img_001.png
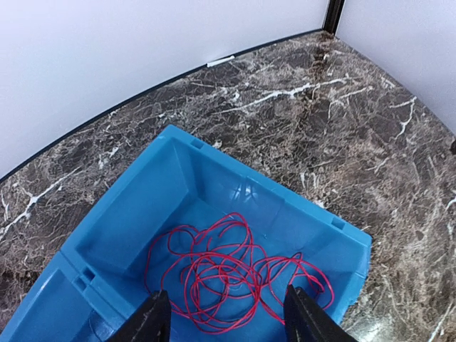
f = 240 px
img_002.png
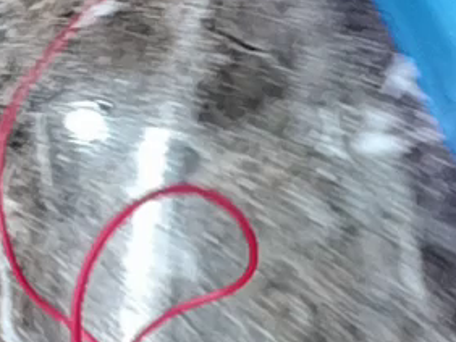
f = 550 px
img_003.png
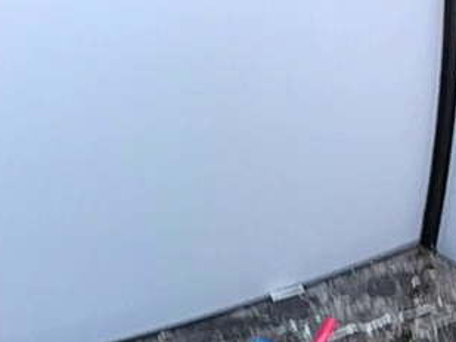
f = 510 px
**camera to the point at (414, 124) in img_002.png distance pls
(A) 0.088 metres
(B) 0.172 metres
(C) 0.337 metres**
(B) 0.172 metres

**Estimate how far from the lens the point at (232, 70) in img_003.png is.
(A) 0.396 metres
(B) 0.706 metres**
(B) 0.706 metres

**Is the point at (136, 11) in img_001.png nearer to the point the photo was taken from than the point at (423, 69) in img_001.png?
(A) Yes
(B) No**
(A) Yes

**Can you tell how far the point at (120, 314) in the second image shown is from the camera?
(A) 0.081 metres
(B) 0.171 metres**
(B) 0.171 metres

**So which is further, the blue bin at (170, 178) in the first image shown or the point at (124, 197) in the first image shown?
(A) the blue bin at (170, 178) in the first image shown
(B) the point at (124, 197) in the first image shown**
(A) the blue bin at (170, 178) in the first image shown

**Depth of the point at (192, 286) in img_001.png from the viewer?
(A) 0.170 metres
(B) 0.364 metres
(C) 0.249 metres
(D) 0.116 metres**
(C) 0.249 metres

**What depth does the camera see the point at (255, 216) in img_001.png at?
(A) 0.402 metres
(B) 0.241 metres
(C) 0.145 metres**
(B) 0.241 metres

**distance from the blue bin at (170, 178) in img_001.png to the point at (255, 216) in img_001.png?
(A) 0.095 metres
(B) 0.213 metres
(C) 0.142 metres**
(A) 0.095 metres

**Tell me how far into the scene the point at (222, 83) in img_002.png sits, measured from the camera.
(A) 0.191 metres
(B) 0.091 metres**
(A) 0.191 metres

